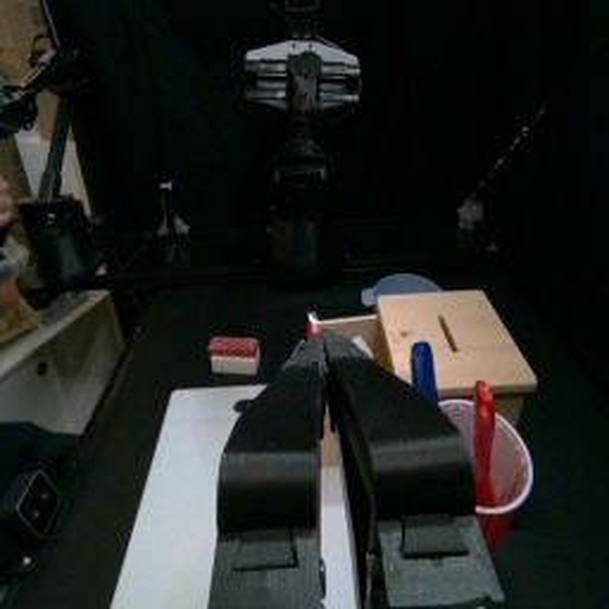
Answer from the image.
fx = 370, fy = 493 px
estimated 3D distance, the spot at 336,569 to the spot at 208,457 (millimetres) ... 193
the spot at 336,569 vs the spot at 289,217 nearer ... spot at 336,569
the spot at 208,457 to the spot at 279,579 depth separation (millimetres) ... 408
distance camera to the spot at 505,403 (millimetres) ... 397
depth to the spot at 507,515 (millimetres) ... 292
